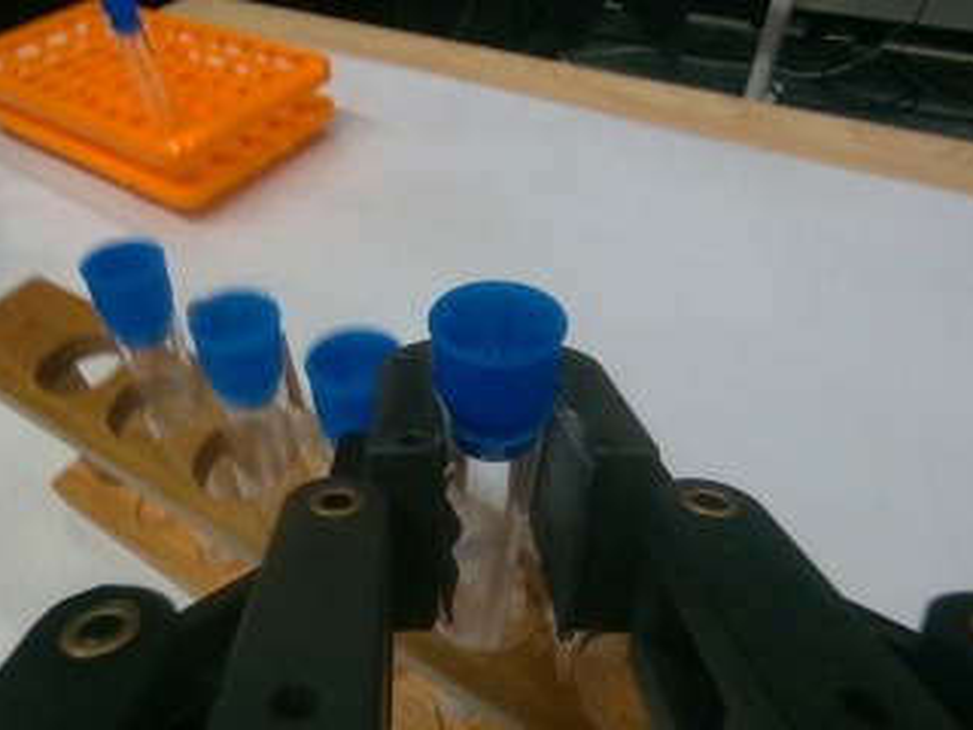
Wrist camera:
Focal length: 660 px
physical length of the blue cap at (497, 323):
0.023 m.
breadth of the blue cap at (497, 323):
0.015 m.
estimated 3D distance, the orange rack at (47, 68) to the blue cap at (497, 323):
0.448 m.
